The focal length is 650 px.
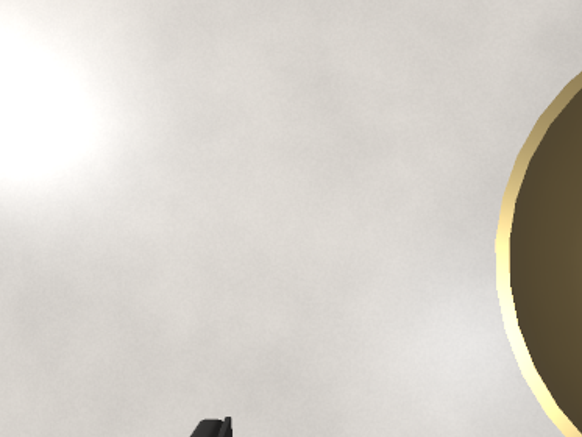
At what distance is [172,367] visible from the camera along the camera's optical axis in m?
0.19

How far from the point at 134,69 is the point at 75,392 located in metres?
0.10

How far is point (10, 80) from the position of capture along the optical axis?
8.41 inches

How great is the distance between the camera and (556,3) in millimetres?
179

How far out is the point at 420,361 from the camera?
0.17 meters

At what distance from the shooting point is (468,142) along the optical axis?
17.9 centimetres

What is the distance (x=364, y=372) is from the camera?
177 millimetres

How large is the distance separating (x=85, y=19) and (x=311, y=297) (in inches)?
4.37

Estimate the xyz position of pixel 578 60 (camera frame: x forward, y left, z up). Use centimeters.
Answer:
(17.5, -7.9, 4.4)

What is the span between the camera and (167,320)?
19.2 centimetres

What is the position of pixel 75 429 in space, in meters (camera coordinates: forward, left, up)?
(0.194, 0.061, -0.061)

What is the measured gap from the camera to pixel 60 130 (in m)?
0.21

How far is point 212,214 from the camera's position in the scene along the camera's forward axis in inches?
7.61

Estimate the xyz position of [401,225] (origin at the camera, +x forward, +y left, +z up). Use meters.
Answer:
(0.180, -0.031, -0.002)

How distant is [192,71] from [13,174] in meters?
0.06
